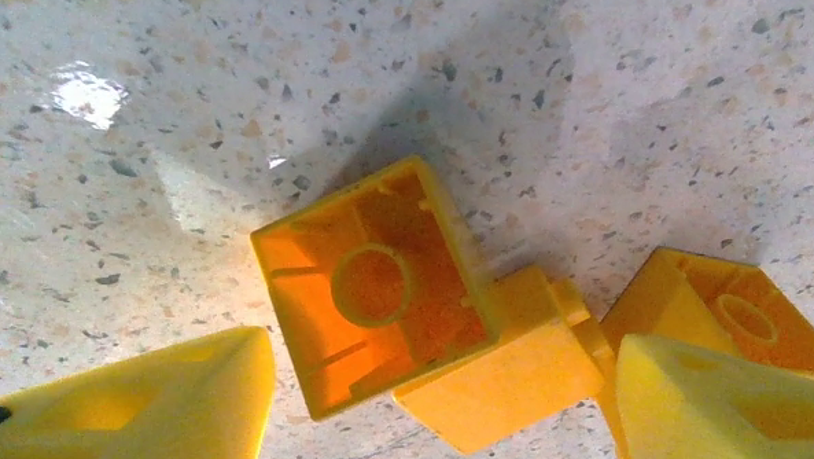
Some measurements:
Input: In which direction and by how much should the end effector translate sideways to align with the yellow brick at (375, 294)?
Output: Left 1.2 cm
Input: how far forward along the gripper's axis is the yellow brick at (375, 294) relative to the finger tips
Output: Approximately 0.7 cm
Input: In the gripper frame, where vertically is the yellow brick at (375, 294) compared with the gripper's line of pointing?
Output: Up 0.9 cm
